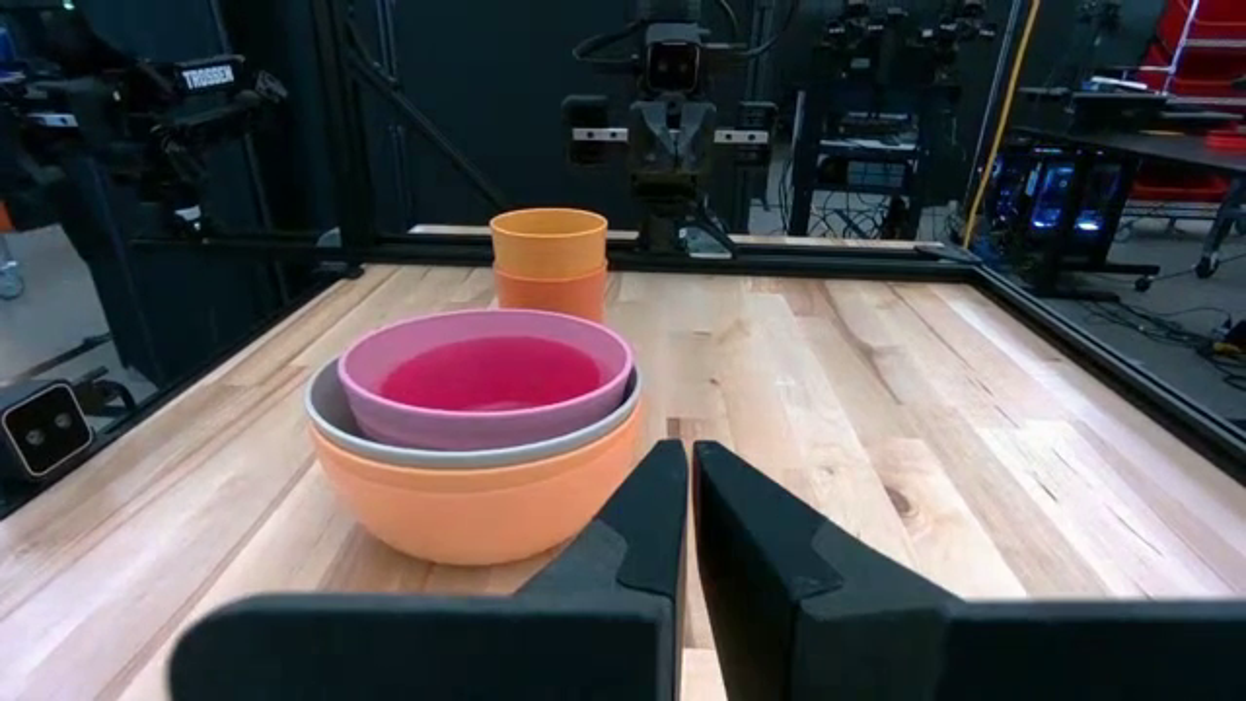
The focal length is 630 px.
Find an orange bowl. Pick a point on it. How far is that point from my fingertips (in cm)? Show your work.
Where the fingertips would meet: pixel (687, 463), depth ≈ 10.9 cm
Orange bowl: pixel (548, 240), depth ≈ 40.2 cm
Forward = object depth - fingertip depth = 40.2 - 10.9 = 29.3 cm
Right of the fingertips ≈ -6.0 cm
Down from the fingertips ≈ -9.2 cm
Straight-line distance = √(forward² + right² + down²) = √(29.3² + (-6.0)² + (-9.2)²) = 31.3 cm
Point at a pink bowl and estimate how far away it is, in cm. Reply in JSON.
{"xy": [464, 380], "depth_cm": 39.2}
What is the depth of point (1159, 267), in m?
3.04
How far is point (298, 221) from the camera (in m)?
1.72
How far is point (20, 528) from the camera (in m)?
0.34
